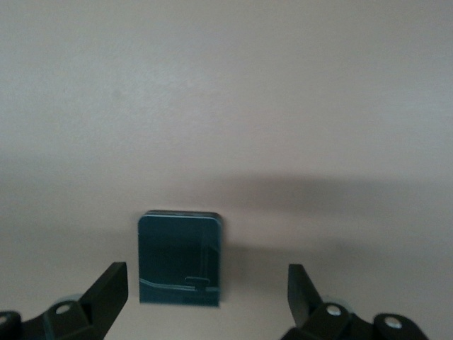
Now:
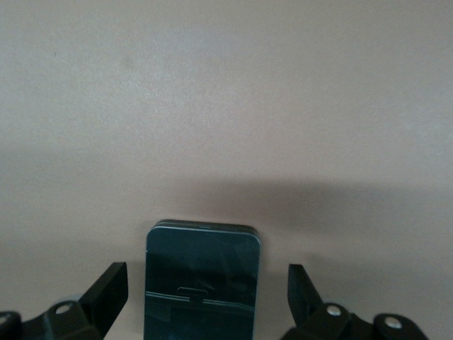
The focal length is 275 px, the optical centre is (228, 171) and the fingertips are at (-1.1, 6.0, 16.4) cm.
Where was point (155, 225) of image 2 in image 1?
[144, 214]
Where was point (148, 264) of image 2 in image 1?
[140, 243]
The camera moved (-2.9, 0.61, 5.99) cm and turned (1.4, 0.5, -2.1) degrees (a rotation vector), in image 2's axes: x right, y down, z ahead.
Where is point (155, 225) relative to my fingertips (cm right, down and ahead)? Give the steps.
Match in image 1: (144, 214)
Lens distortion: small
Without the rotation = (144, 214) rotated by (-1.4, -0.5, 2.1) degrees = (139, 218)
Shift in x = 139 - 155 = -16 px
Pixels from centre = 139 - 228 = -89 px
Depth = (focal length * move right - pixels from centre * move ahead) / shift = (275 * (-2.9) - (-89) * 5.99) / (-16) = (-797.5 - (-533.11)) / (-16) = -264.39 / (-16) = 16.5 cm
Right of the camera = (x - centre x) * depth / focal length = (155 - 228) * 16.5 / 275 = -4.4 cm
Down from the camera = (y - centre y) * depth / focal length = (225 - 171) * 16.5 / 275 = 3.2 cm
From the fingertips = (right, down, depth) - fingertips = (-4.4, 3.2, 16.5) - (-1.1, 6.0, 16.4) = (-3.3, -2.8, 0.1) cm
If I closed now, would that point be between the fingertips? no
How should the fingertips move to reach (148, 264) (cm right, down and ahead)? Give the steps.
Match in image 1: (140, 243)
Lens distortion: small
Without the rotation = (140, 243) rotated by (-1.4, -0.5, 2.1) degrees = (134, 247)
Shift in y = 247 - 264 = -17 px
Pixels from centre = 247 - 171 = 76 px
Depth = (focal length * move down - pixels from centre * move ahead) / shift = (275 * 0.61 - 76 * 5.99) / (-17) = (167.75 - 455.24) / (-17) = -287.49 / (-17) = 16.9 cm
Right of the camera = (x - centre x) * depth / focal length = (148 - 228) * 16.9 / 275 = -4.9 cm
Down from the camera = (y - centre y) * depth / focal length = (264 - 171) * 16.9 / 275 = 5.7 cm
From the fingertips = (right, down, depth) - fingertips = (-4.9, 5.7, 16.9) - (-1.1, 6.0, 16.4) = (-3.8, -0.3, 0.5) cm
If I closed now, would that point be between the fingertips? maybe
